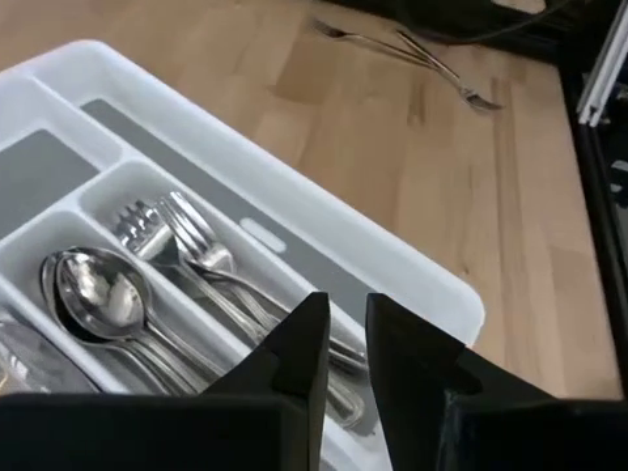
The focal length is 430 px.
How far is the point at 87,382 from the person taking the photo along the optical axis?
23.7 cm

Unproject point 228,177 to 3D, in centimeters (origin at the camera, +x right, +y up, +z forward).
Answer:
(-7.2, 4.9, 35.2)

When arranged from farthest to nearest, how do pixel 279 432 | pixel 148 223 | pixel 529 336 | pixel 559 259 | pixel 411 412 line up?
pixel 559 259 → pixel 529 336 → pixel 148 223 → pixel 411 412 → pixel 279 432

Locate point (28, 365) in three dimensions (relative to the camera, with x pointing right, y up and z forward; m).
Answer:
(-0.170, -0.078, 0.242)

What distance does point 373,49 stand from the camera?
50.9 centimetres

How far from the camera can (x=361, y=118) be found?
43.8cm

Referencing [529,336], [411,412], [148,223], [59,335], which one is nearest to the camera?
[411,412]

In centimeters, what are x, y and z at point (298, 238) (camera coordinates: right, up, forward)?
(-1.3, -0.3, 34.0)

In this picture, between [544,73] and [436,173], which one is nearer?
[436,173]

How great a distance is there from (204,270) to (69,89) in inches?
8.69

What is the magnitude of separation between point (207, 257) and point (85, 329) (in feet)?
0.284

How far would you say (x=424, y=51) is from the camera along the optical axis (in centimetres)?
52.3

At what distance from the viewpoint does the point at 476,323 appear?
27.4cm

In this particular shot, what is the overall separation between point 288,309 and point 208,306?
53 millimetres

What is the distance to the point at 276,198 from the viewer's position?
0.336 m

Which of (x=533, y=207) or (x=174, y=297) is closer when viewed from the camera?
(x=174, y=297)

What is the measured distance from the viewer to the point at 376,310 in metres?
0.092

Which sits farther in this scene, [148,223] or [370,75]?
[370,75]

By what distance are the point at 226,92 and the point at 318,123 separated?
0.098 meters

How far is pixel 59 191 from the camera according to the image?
325 millimetres

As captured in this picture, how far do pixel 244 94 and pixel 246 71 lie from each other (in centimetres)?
3.8

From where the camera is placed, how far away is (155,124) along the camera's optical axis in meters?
0.367

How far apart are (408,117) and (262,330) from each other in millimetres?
290
